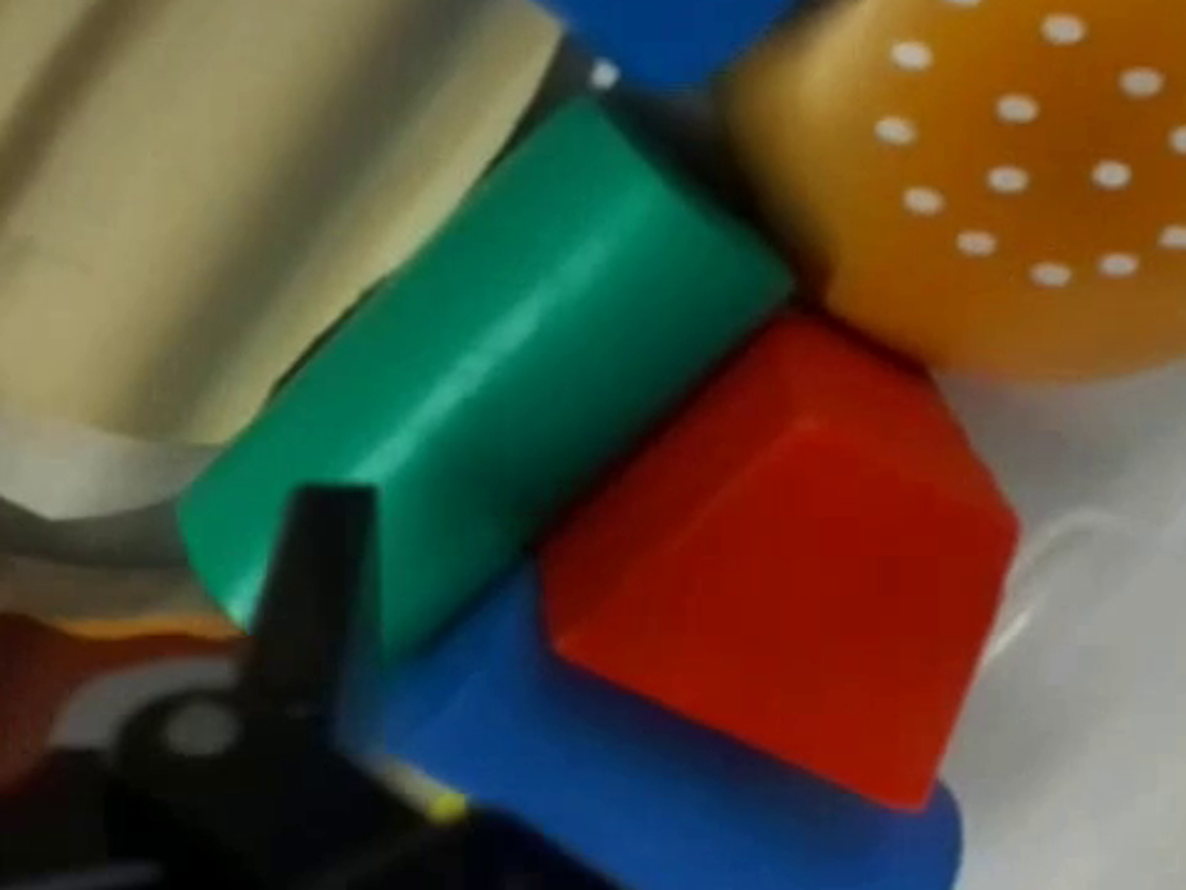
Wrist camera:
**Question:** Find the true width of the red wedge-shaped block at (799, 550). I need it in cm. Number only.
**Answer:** 3.7

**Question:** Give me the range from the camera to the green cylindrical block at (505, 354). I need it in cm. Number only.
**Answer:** 16.7

